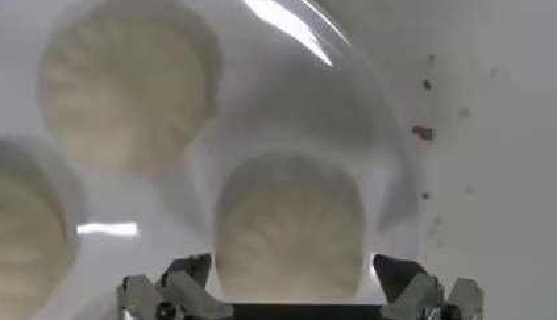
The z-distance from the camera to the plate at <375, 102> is 25 centimetres.
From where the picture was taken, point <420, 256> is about 27 centimetres away.
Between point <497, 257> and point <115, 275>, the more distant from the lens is point <497, 257>.
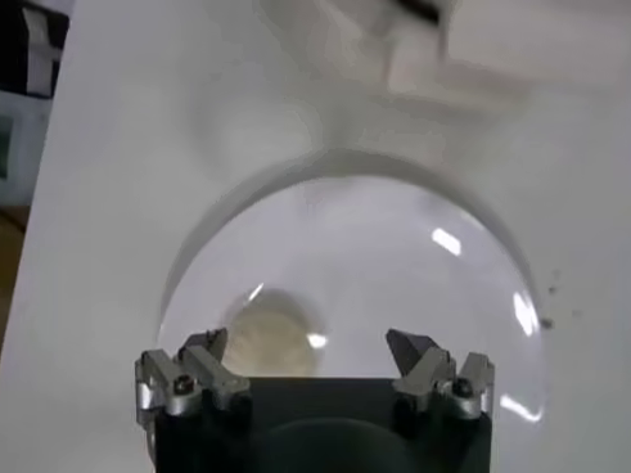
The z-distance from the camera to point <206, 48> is 34 centimetres.
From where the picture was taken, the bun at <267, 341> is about 33 centimetres away.
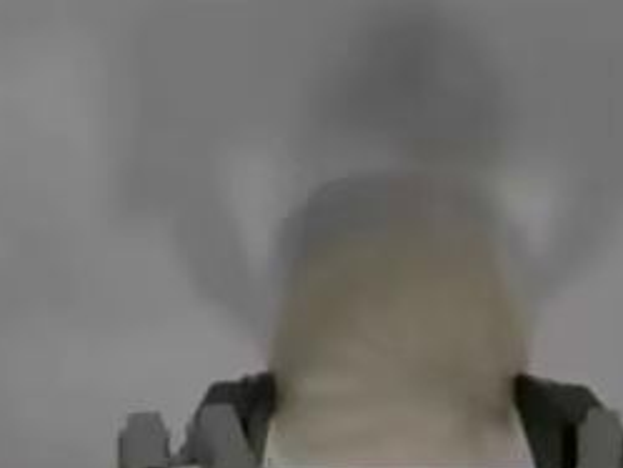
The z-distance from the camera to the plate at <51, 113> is 23 centimetres.
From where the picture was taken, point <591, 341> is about 26 centimetres away.
